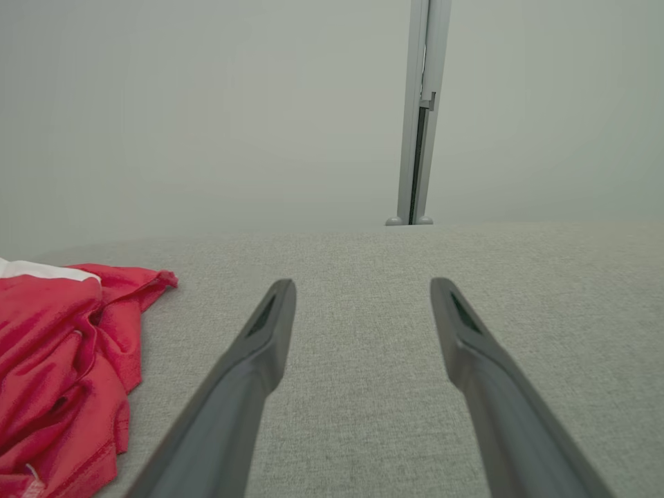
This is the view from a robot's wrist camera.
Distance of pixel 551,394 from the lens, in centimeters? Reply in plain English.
Along the camera's viewing axis, pixel 551,394 is 19.9 cm out.
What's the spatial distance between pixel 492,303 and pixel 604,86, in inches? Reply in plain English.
From pixel 492,303 to pixel 604,86 it is 26.4 in.
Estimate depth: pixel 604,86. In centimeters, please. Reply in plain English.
From where the picture was taken, pixel 604,86 is about 63.5 cm away.
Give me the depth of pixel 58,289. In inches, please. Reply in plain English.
Pixel 58,289 appears at a camera distance of 10.0 in.
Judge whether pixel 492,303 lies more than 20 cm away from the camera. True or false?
true
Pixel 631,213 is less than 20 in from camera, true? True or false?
false
